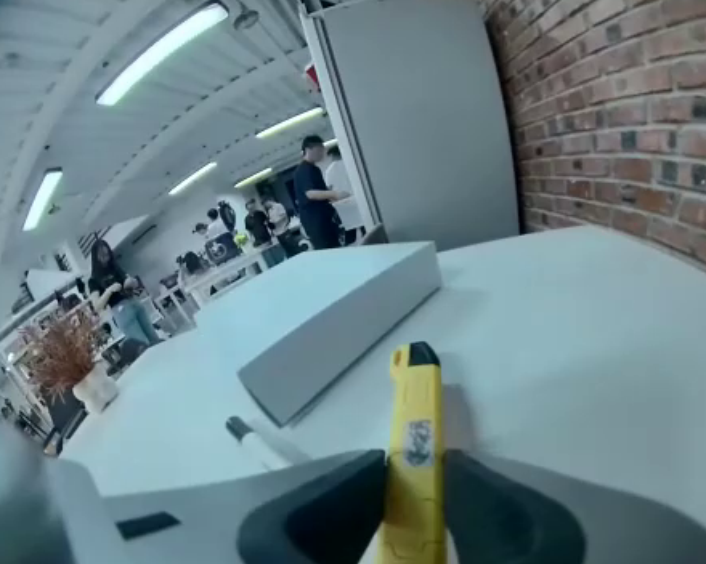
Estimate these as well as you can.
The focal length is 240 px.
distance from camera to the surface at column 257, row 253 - 187.0 cm
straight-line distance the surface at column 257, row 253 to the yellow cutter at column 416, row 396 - 193.2 cm
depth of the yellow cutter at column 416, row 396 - 10.8 cm
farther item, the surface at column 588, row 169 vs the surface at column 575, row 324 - the surface at column 588, row 169
